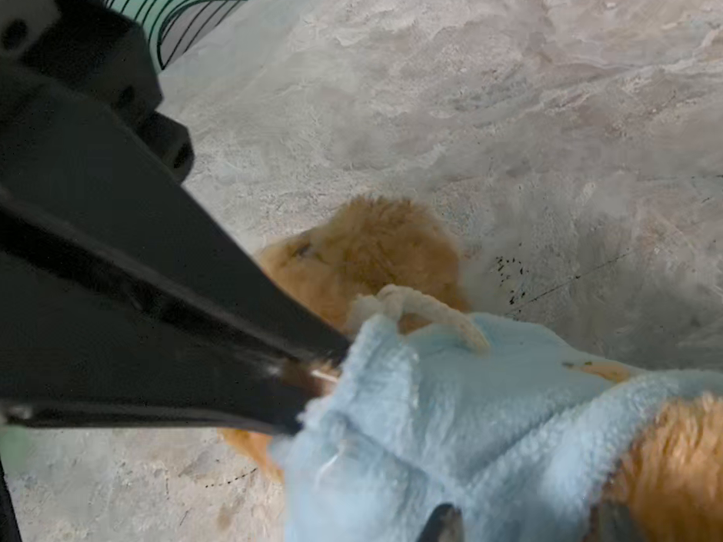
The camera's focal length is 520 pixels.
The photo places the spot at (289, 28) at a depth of 55.1 cm.
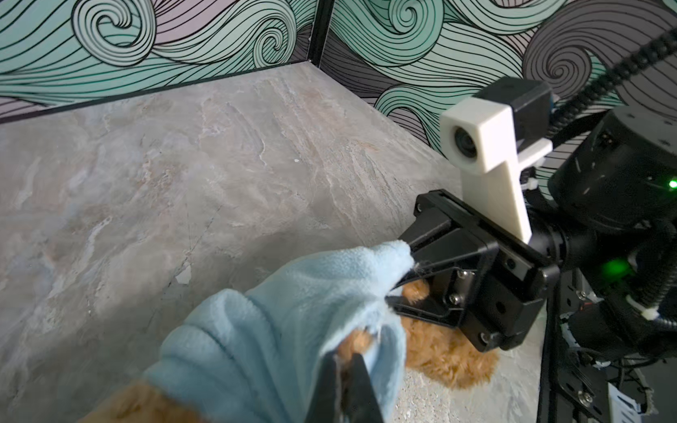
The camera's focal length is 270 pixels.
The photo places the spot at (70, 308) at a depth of 25.2 cm.
